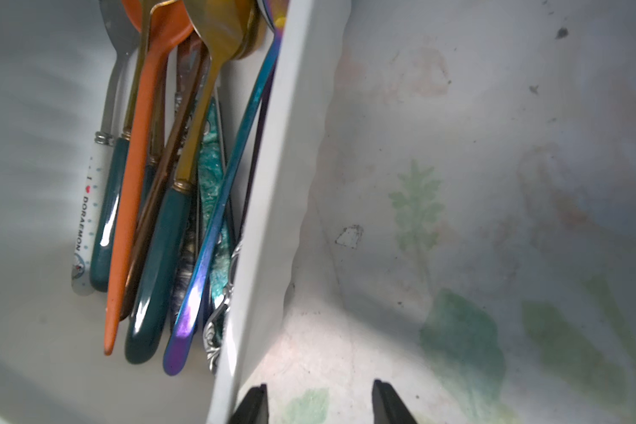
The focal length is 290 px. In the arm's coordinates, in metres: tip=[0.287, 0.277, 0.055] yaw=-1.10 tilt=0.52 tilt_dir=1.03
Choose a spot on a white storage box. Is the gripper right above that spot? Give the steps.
White storage box: at (9, 55)
Where the gripper would land: (337, 342)
Error right in the image ≈ -0.140 m
Error up in the image ≈ 0.120 m
Image right, in the arm's axes = (cos(yaw), sin(yaw)) = (cos(-1.10), sin(-1.10)) = (0.454, -0.891)
Image up, in the arm's axes = (-sin(yaw), cos(yaw)) = (0.891, 0.454)
Move = error right * image right + error up * image up = -0.140 * (0.454, -0.891) + 0.120 * (0.891, 0.454) = (0.043, 0.179) m
New position = tip + move = (0.287, 0.277) + (0.043, 0.179) = (0.330, 0.456) m
Length of the move = sqrt(0.043^2 + 0.179^2) = 0.184 m
Lined up (within 0.02 m)? 0.184 >= 0.02, so no
